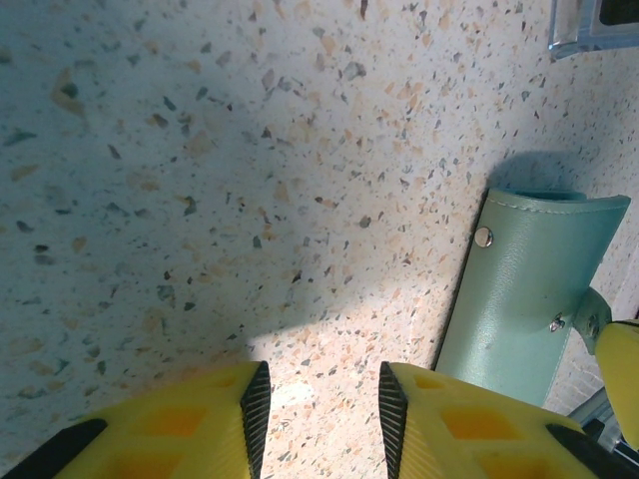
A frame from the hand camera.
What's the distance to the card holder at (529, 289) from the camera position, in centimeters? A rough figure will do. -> The camera is 13 cm from the card holder at (529, 289).
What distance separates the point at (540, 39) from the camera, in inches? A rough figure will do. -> About 5 in from the camera.
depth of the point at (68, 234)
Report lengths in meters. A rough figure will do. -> Approximately 0.06 m.
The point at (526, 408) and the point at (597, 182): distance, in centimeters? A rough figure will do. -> Somewhere around 16 cm.
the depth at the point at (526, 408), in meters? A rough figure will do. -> Its depth is about 0.07 m.
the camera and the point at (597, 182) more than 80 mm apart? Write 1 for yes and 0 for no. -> 1
